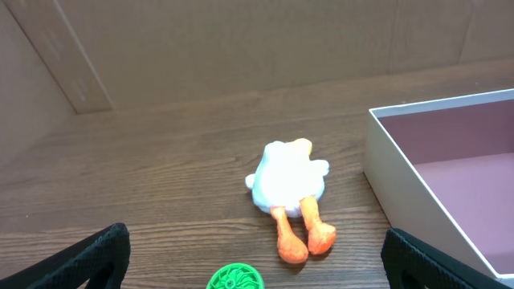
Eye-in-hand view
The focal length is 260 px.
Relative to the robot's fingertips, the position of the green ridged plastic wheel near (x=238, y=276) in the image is lower.
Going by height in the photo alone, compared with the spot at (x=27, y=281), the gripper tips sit higher.
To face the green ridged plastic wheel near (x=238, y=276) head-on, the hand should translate 0.7 inches to the left and 5.1 inches down.
